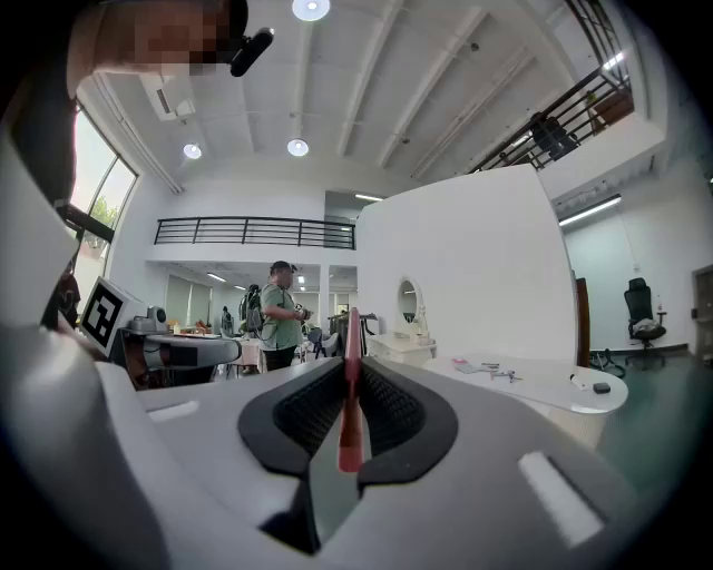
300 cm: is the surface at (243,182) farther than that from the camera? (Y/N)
Y

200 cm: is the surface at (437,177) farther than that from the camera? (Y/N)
Y

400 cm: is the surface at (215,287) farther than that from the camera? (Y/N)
Y

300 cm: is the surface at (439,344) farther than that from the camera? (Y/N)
N

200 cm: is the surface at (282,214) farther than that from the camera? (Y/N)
Y

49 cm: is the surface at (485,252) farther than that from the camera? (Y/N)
Y

